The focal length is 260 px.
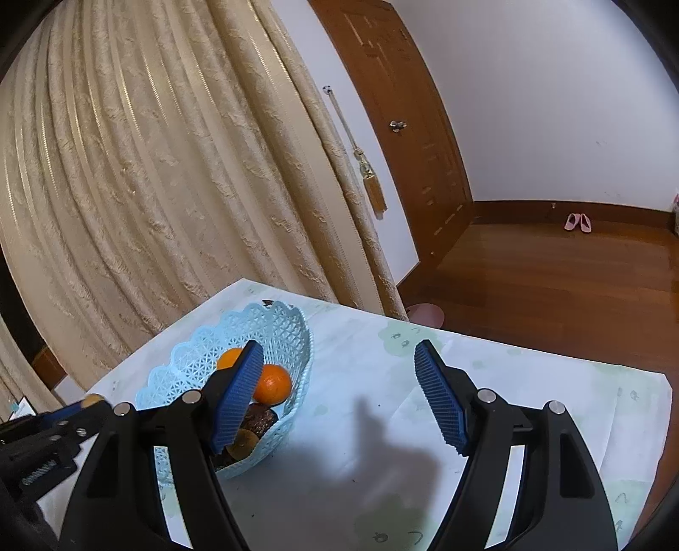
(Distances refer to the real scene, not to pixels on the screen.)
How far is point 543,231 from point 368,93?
5.213ft

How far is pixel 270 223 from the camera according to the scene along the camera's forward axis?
0.820m

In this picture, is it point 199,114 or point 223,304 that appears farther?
point 199,114

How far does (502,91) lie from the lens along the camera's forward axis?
1.273m

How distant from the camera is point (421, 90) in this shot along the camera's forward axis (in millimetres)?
1477

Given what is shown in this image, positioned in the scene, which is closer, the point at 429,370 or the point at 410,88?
the point at 429,370

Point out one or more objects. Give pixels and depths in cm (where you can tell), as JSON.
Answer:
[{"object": "basket", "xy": [293, 335], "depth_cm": 23.8}, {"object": "kiwi", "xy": [91, 401]}, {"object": "wooden door", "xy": [403, 106], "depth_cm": 135.3}]

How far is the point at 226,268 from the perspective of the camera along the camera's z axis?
2.597 ft

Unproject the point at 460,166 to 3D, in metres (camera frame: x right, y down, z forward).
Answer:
(1.034, -0.933, 1.867)

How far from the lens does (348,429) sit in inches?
6.43

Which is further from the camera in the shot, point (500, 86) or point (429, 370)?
point (500, 86)

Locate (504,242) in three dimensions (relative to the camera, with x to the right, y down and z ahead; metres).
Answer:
(1.239, -0.262, 1.625)

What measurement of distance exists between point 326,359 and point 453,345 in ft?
0.388

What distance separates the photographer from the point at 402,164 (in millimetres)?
1366

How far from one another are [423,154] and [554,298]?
118.9 cm

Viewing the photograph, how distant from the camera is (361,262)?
3.221 ft

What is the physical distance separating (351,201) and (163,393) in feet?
2.746

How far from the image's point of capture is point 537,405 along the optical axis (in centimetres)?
11.2
